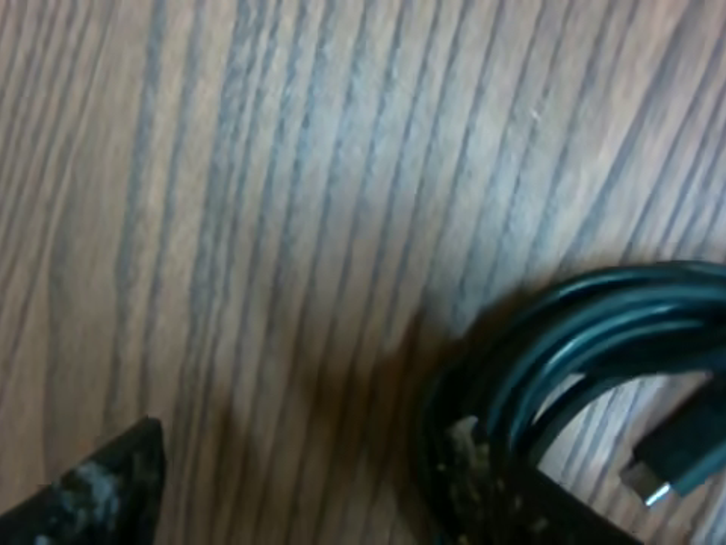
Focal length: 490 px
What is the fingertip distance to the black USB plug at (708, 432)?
0.090 metres

